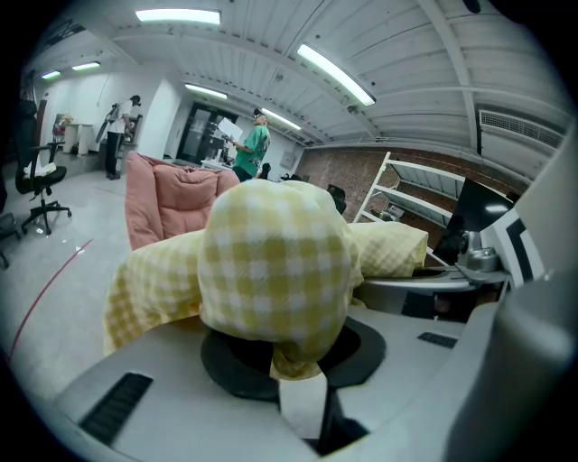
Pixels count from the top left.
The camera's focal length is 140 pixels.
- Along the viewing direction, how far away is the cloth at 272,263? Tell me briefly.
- 0.2 ft from the camera.
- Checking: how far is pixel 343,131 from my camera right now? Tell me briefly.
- 10.4 ft or so.
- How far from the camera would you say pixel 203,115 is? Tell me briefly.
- Roughly 11.5 ft.
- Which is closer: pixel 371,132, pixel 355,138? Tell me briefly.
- Pixel 371,132 is the nearer one.
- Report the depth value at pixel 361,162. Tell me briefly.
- I'd estimate 9.0 ft.
